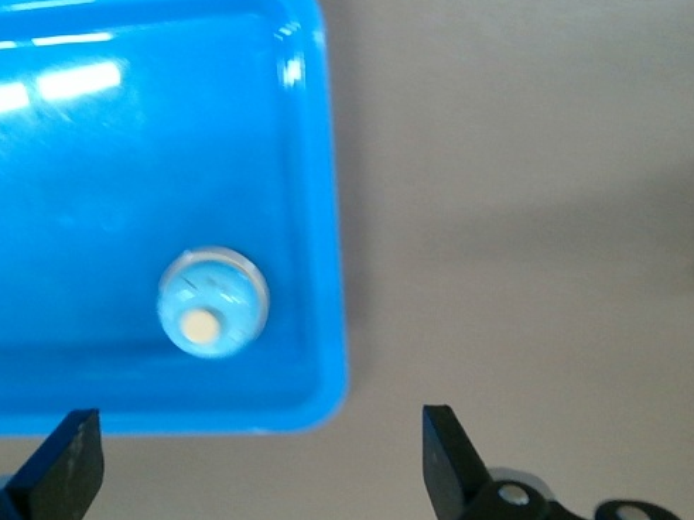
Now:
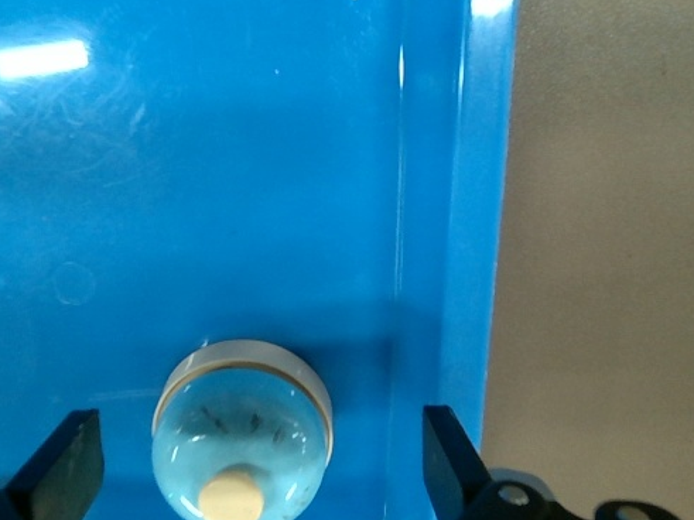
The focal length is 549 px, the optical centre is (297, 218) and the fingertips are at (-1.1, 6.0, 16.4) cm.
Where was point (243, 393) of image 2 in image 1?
[206, 270]
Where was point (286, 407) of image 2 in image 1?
[231, 277]
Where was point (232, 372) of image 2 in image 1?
[201, 262]
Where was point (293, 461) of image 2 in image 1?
[236, 307]
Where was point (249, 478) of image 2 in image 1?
[211, 314]
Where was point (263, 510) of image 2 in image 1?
[221, 334]
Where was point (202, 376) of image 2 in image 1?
[185, 266]
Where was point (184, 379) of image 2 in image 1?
[176, 268]
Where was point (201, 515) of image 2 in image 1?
[184, 334]
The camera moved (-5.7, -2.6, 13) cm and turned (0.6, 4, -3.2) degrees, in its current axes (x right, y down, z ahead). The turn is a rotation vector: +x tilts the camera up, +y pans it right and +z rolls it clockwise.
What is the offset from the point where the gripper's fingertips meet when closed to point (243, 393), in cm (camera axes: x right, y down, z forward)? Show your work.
Same point in image 1: (206, 270)
Lens distortion: small
Without the rotation = (206, 270) rotated by (-0.6, -4, 3.2) degrees = (163, 270)
Parallax in y = 270 - 393 = -123 px
Pixels from centre = 270 - 218 = 52 px
Depth = (focal length · move down - pixels from centre · move ahead) / parallax = (549 · (-2.6) - 52 · 13) / (-123) = (-1427.4 - 676) / (-123) = -2103.4 / (-123) = 17.1 cm
Right of the camera = (x - centre x) · depth / focal length = (243 - 297) · 17.1 / 549 = -1.7 cm
Down from the camera = (y - centre y) · depth / focal length = (393 - 218) · 17.1 / 549 = 5.5 cm
From the fingertips = (right, down, depth) - fingertips = (-1.7, 5.5, 17.1) - (-1.1, 6.0, 16.4) = (-0.6, -0.5, 0.7) cm
Between the fingers? maybe
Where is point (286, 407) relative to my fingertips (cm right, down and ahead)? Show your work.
Same point in image 1: (231, 277)
Lens distortion: small
Without the rotation = (231, 277) rotated by (-0.6, -4, 3.2) degrees = (188, 279)
Parallax in y = 279 - 407 = -128 px
Pixels from centre = 279 - 218 = 61 px
Depth = (focal length · move down - pixels from centre · move ahead) / parallax = (549 · (-2.6) - 61 · 13) / (-128) = (-1427.4 - 793) / (-128) = -2220.4 / (-128) = 17.3 cm
Right of the camera = (x - centre x) · depth / focal length = (286 - 297) · 17.3 / 549 = -0.3 cm
Down from the camera = (y - centre y) · depth / focal length = (407 - 218) · 17.3 / 549 = 6.0 cm
From the fingertips = (right, down, depth) - fingertips = (-0.3, 6.0, 17.3) - (-1.1, 6.0, 16.4) = (0.8, 0.0, 0.9) cm
Between the fingers? maybe
